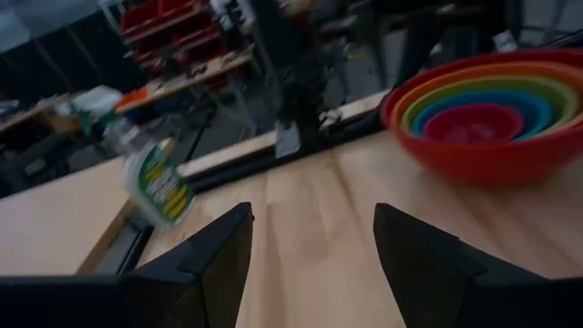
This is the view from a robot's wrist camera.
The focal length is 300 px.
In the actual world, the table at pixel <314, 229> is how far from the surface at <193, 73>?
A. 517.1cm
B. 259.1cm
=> B
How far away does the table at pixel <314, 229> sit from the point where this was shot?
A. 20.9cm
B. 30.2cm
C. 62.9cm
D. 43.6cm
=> D
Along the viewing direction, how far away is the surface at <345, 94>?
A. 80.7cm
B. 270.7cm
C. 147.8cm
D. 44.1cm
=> B
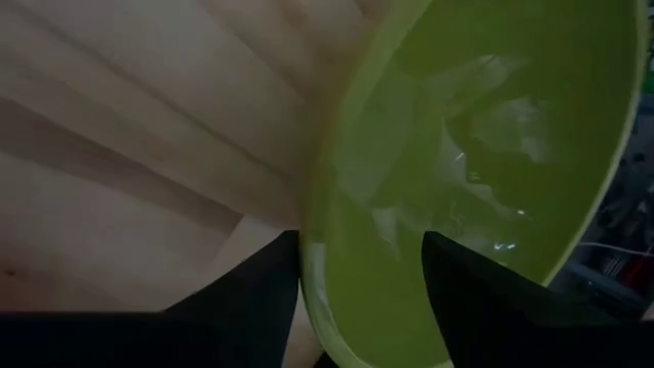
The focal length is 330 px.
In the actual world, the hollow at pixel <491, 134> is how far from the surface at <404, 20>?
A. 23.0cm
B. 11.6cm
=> B
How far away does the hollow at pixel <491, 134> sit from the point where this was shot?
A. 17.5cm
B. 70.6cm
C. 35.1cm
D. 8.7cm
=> A
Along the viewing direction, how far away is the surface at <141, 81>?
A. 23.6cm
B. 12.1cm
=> B
